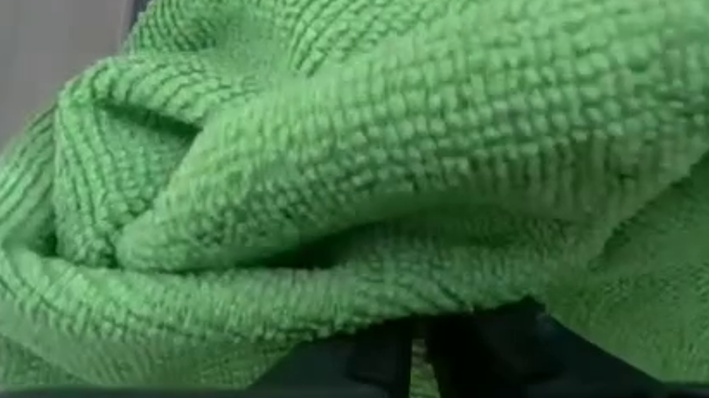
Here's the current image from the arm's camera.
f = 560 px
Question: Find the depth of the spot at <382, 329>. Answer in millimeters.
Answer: 71 millimeters

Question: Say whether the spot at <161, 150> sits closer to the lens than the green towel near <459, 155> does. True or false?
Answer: false

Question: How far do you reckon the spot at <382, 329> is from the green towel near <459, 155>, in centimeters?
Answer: 2.4 centimeters

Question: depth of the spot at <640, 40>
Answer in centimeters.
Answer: 6.2 centimeters

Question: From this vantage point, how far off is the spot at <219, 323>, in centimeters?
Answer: 8.0 centimeters

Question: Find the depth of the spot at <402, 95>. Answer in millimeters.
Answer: 67 millimeters

